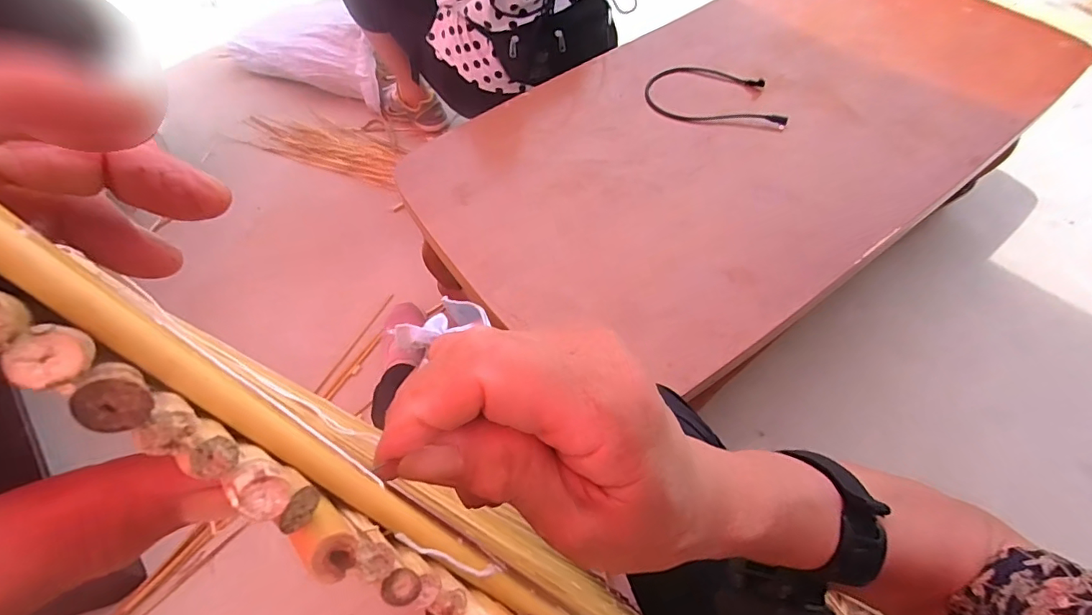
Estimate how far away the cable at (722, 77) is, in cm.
86.2
